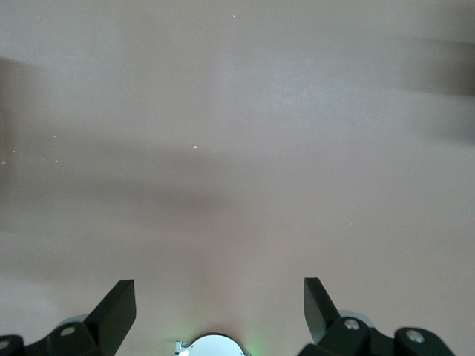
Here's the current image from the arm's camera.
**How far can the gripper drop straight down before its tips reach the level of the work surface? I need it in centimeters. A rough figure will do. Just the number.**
48

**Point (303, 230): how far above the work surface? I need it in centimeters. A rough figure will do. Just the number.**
0

